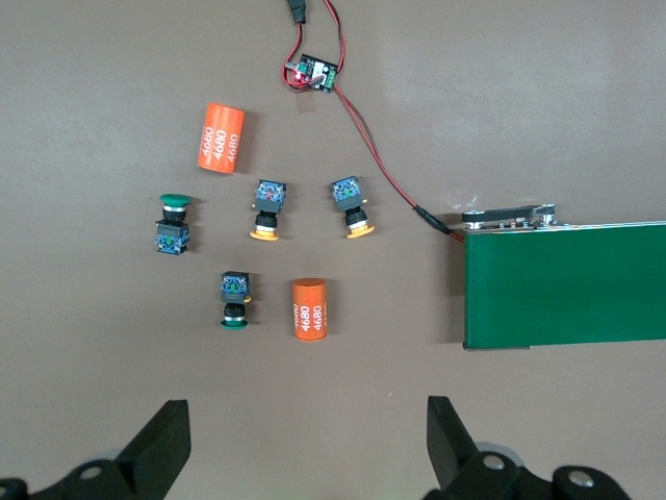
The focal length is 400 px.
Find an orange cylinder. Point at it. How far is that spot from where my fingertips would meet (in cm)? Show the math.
Where the fingertips would meet: at (310, 407), depth ~ 16.4 cm
Orange cylinder: at (310, 322), depth ~ 54.5 cm
Ahead = object depth - fingertip depth = 54.5 - 16.4 = 38.1 cm
Right of the fingertips ~ -2.4 cm
Down from the fingertips ~ 2.9 cm
Total distance = sqrt(ahead**2 + right**2 + down**2) = sqrt(38.1**2 + (-2.4)**2 + 2.9**2) = 38.3 cm
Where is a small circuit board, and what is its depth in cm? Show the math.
Position in the image: (313, 70)
Edges: (297, 67), (334, 79)
Apparent size = sqrt((334 - 297)**2 + (79 - 67)**2) = 39 px
Physical size ~ 5.0 cm
Distance from the camera = focal length * physical size / apparent size = 400 * 5.0 / 39 = 51.3 cm
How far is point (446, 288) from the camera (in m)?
0.57
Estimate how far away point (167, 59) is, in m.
0.52
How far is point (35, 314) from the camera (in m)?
0.60
